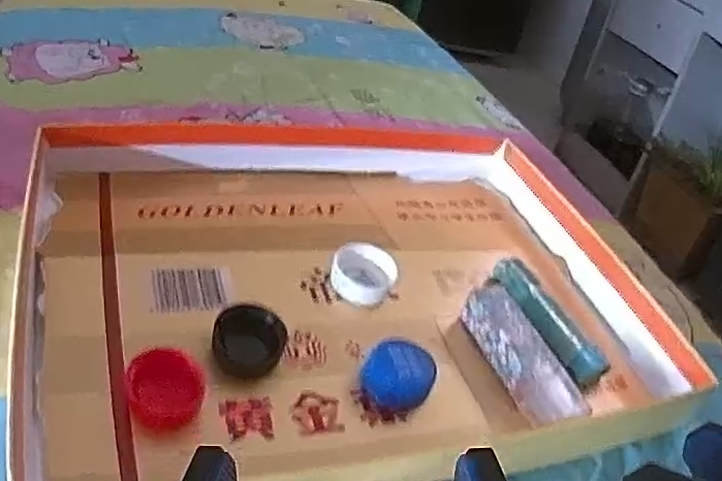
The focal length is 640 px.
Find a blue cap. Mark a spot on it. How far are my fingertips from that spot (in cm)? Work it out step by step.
Where the fingertips would meet: pixel (348, 465), depth ~ 13.1 cm
Blue cap: pixel (399, 372), depth ~ 25.7 cm
Forward = object depth - fingertip depth = 25.7 - 13.1 = 12.6 cm
Right of the fingertips ~ 2.0 cm
Down from the fingertips ~ -0.5 cm
Straight-line distance = sqrt(forward**2 + right**2 + down**2) = sqrt(12.6**2 + 2.0**2 + (-0.5)**2) = 12.8 cm
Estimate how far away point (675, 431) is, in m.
0.287
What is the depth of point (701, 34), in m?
1.250
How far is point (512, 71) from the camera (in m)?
2.442
